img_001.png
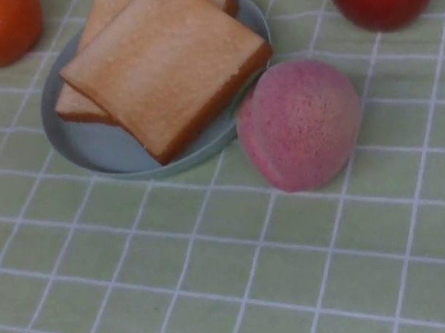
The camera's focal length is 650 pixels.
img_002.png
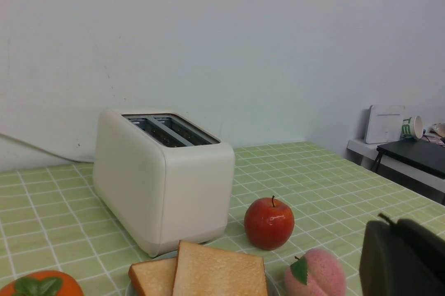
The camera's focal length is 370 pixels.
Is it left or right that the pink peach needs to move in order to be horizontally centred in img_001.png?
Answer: Left.
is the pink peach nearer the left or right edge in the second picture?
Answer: Right.
